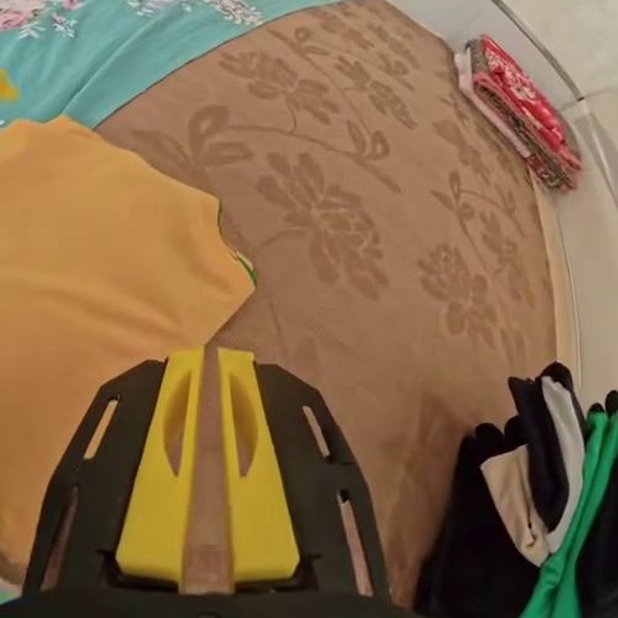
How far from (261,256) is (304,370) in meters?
0.117

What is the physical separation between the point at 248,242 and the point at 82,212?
0.518ft

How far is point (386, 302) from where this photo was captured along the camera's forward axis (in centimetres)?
41.5

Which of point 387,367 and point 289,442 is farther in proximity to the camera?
point 387,367

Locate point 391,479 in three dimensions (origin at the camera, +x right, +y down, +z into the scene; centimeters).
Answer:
(9.5, 17.1, 34.1)

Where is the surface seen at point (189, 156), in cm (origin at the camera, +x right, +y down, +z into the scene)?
(-11.6, -16.4, 33.8)

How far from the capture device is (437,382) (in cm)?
42.3

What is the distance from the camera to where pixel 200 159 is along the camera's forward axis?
0.345 m

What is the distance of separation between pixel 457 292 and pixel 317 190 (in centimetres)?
25.2

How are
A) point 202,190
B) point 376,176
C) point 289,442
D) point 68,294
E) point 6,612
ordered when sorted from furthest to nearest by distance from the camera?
1. point 376,176
2. point 202,190
3. point 68,294
4. point 289,442
5. point 6,612

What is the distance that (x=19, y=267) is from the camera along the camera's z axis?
201 mm

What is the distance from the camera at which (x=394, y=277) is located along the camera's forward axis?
0.439 m

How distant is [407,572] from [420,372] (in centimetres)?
22.7

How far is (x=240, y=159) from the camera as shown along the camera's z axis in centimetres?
37.5

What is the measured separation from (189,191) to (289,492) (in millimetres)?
298

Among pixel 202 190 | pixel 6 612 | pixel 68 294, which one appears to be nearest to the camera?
pixel 6 612

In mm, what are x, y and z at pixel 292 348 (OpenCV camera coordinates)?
(-15, 36, 324)

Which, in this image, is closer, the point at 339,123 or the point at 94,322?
the point at 94,322

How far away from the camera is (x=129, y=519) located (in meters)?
0.054

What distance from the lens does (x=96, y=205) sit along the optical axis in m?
0.254

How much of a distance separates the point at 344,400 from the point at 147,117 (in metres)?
0.363

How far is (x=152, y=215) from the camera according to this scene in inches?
11.03
